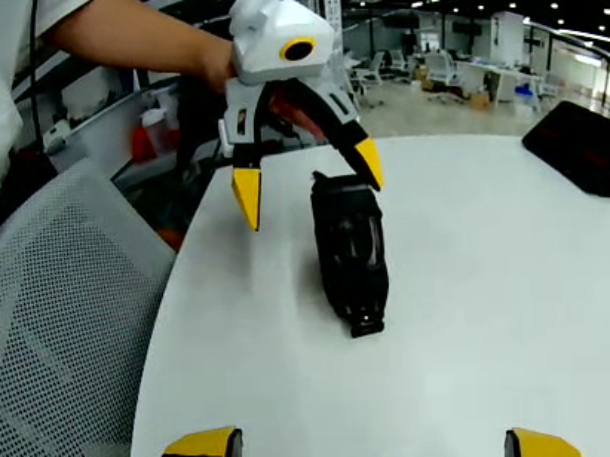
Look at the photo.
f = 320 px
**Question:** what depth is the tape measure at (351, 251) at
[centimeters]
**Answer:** 19.9 centimetres

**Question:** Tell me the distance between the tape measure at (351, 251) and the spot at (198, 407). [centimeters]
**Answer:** 14.6 centimetres

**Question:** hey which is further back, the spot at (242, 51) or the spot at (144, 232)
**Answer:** the spot at (144, 232)

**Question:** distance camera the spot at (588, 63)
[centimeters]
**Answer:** 299.9 centimetres

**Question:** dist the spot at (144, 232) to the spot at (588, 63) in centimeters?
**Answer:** 596.2 centimetres

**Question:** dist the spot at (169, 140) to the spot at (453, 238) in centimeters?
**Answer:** 112.7 centimetres

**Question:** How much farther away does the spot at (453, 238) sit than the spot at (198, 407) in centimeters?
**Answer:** 9.3 centimetres

